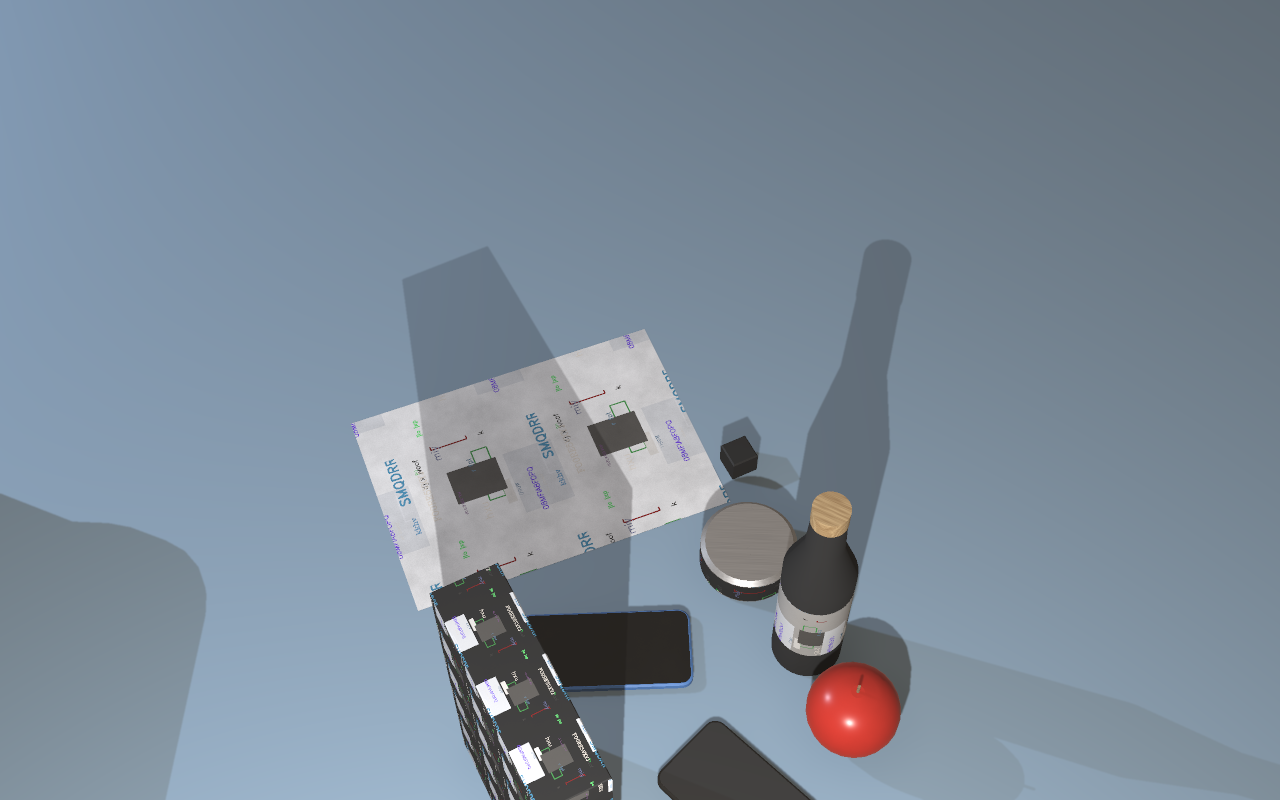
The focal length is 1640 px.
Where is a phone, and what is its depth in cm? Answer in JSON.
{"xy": [618, 649], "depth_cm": 139.7}
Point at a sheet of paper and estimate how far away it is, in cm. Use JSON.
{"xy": [536, 465], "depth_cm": 150.9}
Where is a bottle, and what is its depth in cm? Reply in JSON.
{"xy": [816, 590], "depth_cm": 127.1}
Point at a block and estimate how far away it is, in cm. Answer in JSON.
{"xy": [738, 457], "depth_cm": 148.5}
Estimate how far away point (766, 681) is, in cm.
138.9
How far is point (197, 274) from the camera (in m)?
1.635
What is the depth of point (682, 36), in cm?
182.4
